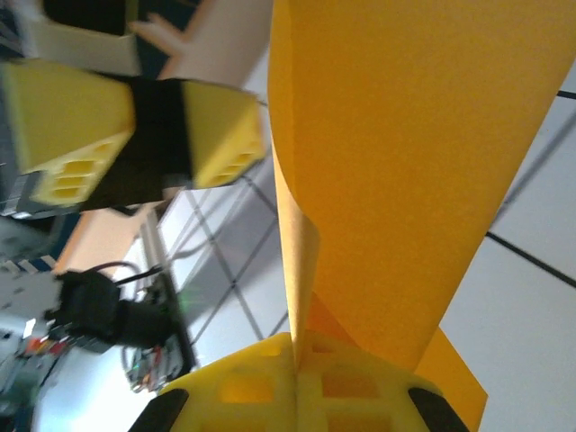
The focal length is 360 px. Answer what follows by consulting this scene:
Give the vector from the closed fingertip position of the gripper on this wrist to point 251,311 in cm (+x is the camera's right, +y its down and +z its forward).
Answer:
(-4.1, 6.4, 28.8)

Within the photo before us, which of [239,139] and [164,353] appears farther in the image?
[164,353]

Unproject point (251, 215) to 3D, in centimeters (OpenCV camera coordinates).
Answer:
(-4.6, -0.5, 45.1)

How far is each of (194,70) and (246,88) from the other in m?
0.115

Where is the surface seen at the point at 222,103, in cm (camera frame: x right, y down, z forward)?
(-3.0, -5.4, 16.4)

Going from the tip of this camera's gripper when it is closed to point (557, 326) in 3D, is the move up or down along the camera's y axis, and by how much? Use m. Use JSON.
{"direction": "down", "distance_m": 0.022}

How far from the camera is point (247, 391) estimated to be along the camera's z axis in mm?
72

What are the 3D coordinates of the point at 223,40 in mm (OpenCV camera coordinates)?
(-117, -326, 644)

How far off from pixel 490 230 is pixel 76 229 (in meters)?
0.732

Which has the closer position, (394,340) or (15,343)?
(394,340)

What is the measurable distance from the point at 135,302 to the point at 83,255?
0.347 m

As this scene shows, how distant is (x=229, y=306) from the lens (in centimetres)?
41.6

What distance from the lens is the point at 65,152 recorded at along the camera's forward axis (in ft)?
0.364

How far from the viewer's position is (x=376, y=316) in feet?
0.323

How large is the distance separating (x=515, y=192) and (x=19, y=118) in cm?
25.9

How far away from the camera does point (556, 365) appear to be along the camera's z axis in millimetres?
182

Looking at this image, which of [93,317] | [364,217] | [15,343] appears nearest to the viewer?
[364,217]

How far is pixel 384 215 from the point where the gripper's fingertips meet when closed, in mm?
43

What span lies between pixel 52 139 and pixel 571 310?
0.810 feet

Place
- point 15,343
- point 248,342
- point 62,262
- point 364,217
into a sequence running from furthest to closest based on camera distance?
point 15,343 > point 62,262 > point 248,342 > point 364,217

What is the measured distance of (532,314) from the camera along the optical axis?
0.198 meters

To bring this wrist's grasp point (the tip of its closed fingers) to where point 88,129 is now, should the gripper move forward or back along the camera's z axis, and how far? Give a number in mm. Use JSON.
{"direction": "forward", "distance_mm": 18}

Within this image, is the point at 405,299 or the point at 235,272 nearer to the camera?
the point at 405,299

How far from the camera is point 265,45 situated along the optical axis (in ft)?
2.028

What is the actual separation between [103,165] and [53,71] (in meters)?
0.033

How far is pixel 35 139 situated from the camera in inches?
4.32

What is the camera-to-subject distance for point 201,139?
6.97 inches
